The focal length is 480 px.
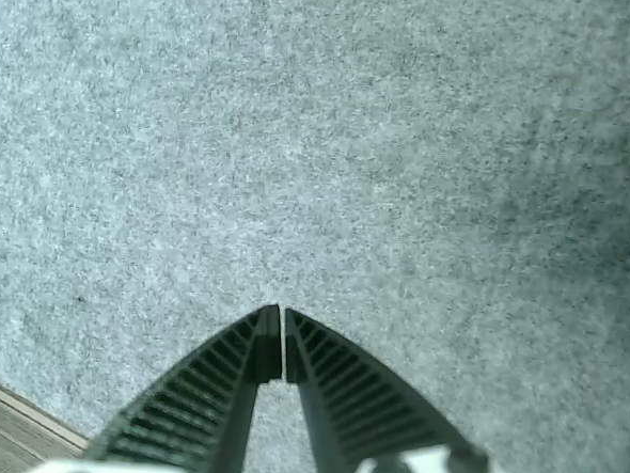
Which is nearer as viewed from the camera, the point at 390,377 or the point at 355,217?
the point at 390,377

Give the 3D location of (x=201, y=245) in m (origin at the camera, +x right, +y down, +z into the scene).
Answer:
(-0.064, 0.005, 0.270)

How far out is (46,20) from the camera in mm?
307

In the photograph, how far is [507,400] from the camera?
0.218 metres

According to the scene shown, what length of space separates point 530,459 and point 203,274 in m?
0.183

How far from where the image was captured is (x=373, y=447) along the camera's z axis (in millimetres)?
83

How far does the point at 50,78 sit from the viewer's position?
0.305 meters

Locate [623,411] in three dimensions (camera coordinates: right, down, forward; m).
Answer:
(0.129, 0.074, 0.205)

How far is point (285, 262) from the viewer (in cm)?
25.3

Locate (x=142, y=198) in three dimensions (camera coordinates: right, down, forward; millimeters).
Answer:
(-101, -23, 283)

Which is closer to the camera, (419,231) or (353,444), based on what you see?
(353,444)

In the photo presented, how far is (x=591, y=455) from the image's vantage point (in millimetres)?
207

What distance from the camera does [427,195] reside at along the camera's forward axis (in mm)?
230

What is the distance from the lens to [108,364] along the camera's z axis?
0.290 meters

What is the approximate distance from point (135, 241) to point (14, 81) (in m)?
0.143

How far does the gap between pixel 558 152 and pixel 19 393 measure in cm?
34.4

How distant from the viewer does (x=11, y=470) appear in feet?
4.145

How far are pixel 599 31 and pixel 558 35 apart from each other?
0.016m

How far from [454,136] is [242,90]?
115mm

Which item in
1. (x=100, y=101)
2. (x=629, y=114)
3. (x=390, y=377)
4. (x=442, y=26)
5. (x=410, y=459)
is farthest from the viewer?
(x=100, y=101)

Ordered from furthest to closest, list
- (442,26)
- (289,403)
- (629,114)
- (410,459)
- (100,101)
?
(100,101), (289,403), (442,26), (629,114), (410,459)

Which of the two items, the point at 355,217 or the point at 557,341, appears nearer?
the point at 557,341

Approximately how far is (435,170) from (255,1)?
5.23 inches
